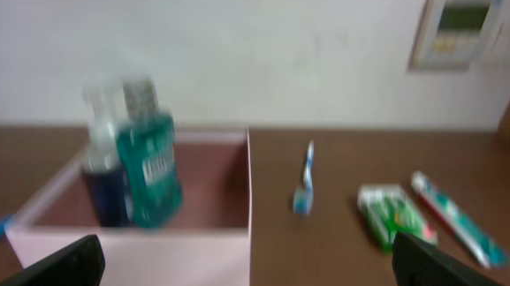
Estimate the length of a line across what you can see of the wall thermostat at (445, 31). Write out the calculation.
Actual span ≈ 13.5 cm
Edges: (418, 31), (492, 31)
Span in pixels = 492 − 418 = 74 px
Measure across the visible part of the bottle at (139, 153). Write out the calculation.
Actual span ≈ 5.8 cm
Edges: (120, 156), (172, 149)
Span in pixels = √((172 − 120)² + (156 − 149)²) = 52 px
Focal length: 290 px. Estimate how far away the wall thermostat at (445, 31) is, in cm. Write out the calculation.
Depth = focal length × actual span / span in pixels = 290 × 13.5 / 74 = 52.9 cm
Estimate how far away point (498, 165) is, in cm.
49.1
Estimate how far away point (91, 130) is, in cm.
30.7
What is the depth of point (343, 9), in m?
0.524
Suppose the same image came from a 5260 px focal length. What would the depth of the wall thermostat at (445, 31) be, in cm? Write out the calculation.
Depth = focal length × actual span / span in pixels = 5260 × 13.5 / 74 = 959.6 cm
